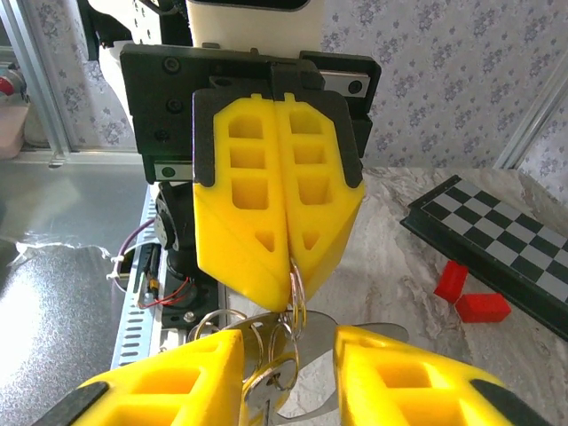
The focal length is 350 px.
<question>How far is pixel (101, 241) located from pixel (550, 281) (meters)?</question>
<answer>My estimate is 0.667 m.</answer>
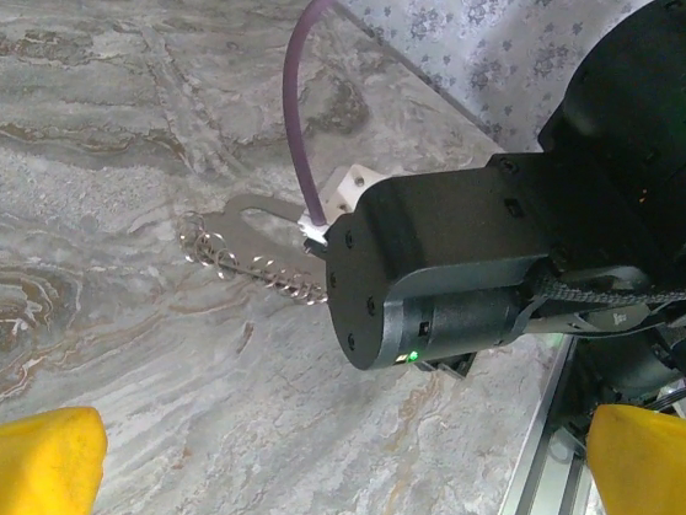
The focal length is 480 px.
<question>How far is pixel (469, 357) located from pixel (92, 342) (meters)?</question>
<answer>My estimate is 0.211 m.</answer>
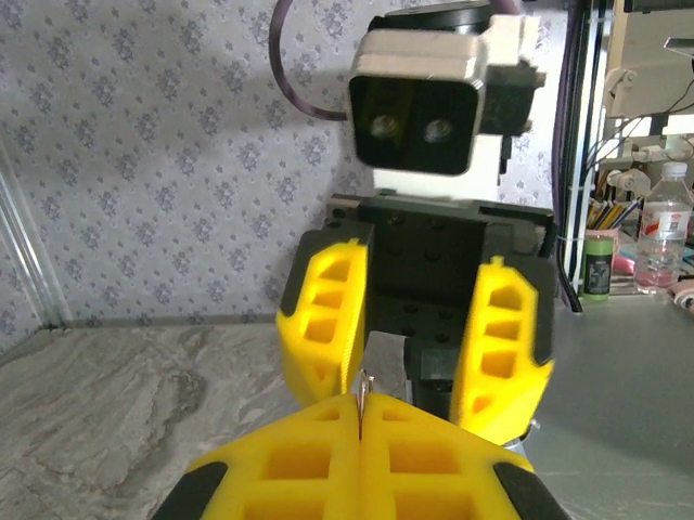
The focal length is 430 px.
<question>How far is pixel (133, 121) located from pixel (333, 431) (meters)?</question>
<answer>My estimate is 0.811 m.</answer>
